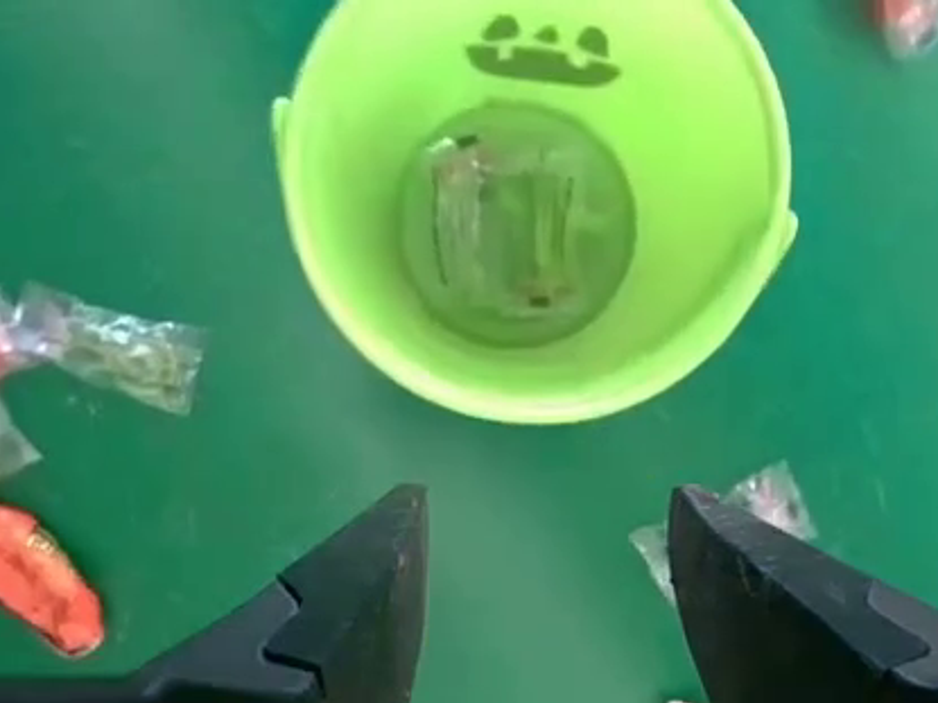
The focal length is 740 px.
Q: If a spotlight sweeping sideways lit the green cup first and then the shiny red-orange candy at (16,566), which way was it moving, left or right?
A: Left.
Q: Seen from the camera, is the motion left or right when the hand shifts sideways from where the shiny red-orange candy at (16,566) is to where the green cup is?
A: Right.
